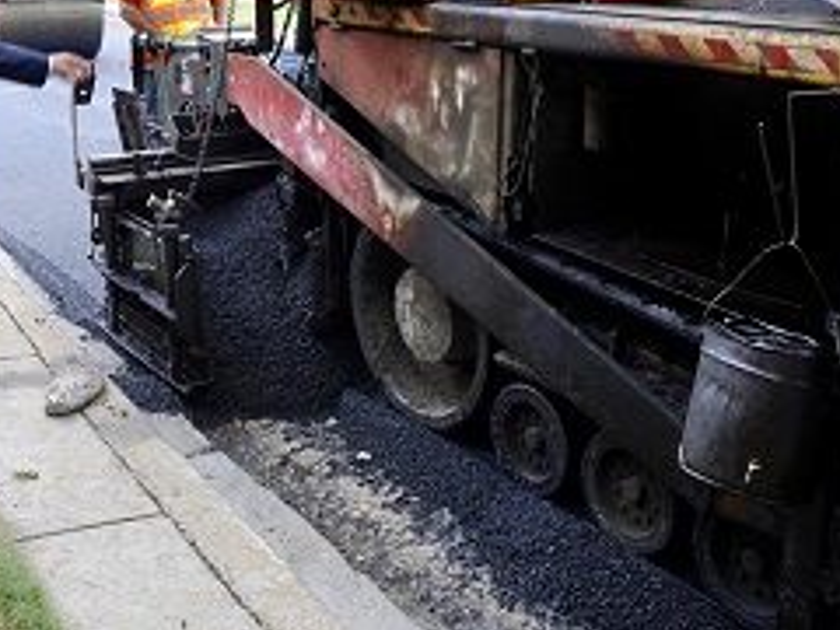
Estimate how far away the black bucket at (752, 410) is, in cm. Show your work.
Edges: (773, 326), (737, 493)
Real size ~ 33.5 cm
Size in the image = sqrt((773 - 737)**2 + (493 - 326)**2) = 171 px
Focal length ~ 1450 px
Distance from the camera = focal length * real size / size in the image = 1450 * 33.5 / 171 = 284.1 cm
